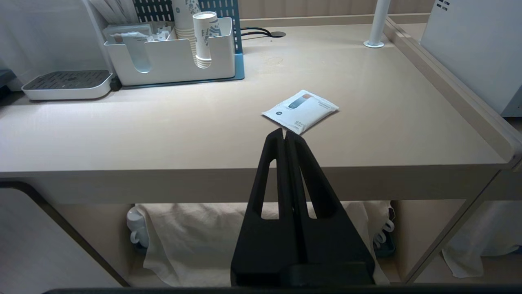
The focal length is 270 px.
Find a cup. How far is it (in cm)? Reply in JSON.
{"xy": [207, 30], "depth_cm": 59.5}
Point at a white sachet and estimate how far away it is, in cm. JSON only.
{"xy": [305, 108], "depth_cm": 54.6}
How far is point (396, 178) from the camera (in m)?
0.446
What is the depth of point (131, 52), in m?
0.608
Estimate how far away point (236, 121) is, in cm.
53.5
